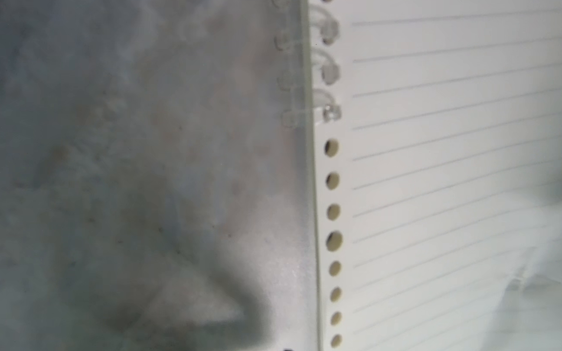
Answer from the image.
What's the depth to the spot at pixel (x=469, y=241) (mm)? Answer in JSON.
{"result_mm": 137}
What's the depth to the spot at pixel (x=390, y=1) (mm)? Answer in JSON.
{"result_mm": 99}
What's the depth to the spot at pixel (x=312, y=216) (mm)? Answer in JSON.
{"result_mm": 102}
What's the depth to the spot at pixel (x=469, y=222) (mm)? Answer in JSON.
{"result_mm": 134}
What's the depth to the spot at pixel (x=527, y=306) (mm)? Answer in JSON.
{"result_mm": 164}
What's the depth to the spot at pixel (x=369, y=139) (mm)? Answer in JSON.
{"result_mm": 105}
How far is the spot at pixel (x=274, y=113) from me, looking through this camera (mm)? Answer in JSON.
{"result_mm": 90}
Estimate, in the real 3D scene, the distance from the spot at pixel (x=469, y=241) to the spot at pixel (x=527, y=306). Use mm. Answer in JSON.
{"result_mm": 63}
